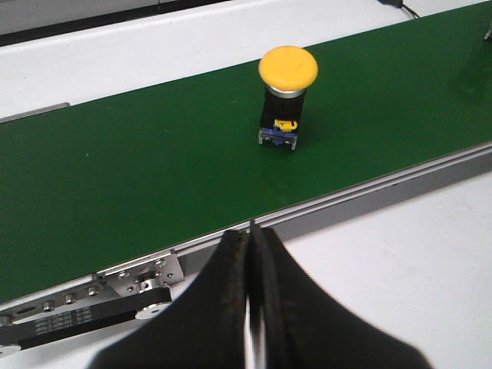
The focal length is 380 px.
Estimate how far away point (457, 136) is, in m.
0.306
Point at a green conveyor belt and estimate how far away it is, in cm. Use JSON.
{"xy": [111, 180], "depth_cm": 28.7}
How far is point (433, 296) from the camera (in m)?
0.311
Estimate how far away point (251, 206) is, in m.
0.276
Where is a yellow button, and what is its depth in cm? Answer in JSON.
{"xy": [287, 68], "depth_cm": 23.4}
